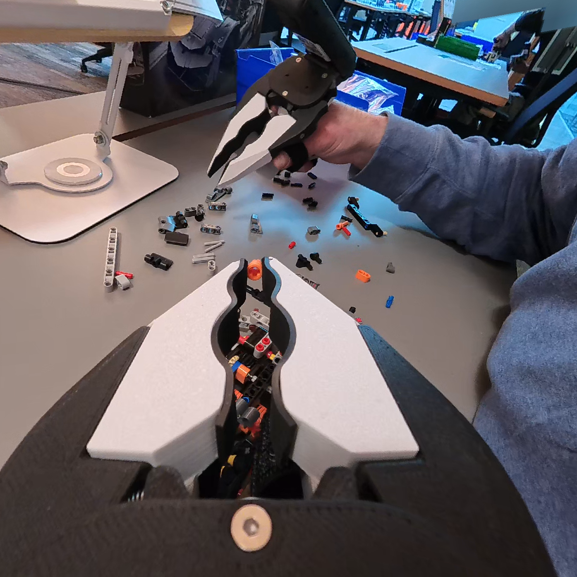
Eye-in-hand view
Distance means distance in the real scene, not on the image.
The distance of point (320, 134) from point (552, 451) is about fourteen inches.
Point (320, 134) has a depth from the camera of fifteen inches.
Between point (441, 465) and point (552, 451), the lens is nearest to point (441, 465).
